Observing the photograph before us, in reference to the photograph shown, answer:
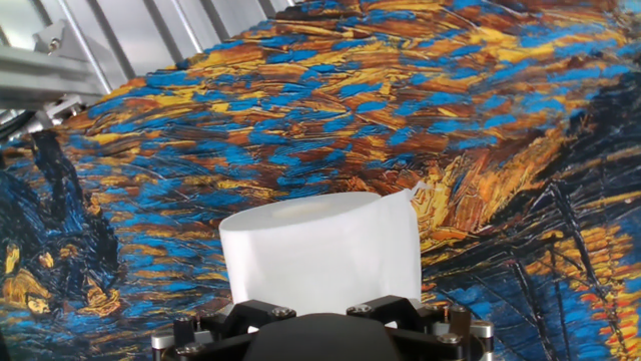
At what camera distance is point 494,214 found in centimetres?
34.9

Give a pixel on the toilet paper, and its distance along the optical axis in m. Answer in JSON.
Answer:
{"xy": [321, 249], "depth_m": 0.259}

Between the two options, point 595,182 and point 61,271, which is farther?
point 61,271

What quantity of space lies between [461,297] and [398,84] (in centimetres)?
17.4

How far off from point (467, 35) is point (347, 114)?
10.4cm

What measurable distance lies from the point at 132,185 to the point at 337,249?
0.630 feet

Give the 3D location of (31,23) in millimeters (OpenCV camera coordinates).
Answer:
(-226, -126, 349)

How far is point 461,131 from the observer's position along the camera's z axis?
342mm

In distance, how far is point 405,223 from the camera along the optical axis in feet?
0.969

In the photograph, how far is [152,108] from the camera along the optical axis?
13.75 inches

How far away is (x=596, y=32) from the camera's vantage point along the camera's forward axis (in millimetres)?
327

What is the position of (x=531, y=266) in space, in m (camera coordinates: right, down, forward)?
(0.162, 0.062, 0.354)

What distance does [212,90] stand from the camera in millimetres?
348

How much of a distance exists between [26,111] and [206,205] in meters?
0.155

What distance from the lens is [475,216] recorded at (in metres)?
0.351

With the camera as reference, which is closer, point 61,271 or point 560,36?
point 560,36

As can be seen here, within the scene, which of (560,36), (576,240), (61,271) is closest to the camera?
(560,36)

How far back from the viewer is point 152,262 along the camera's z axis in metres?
0.370
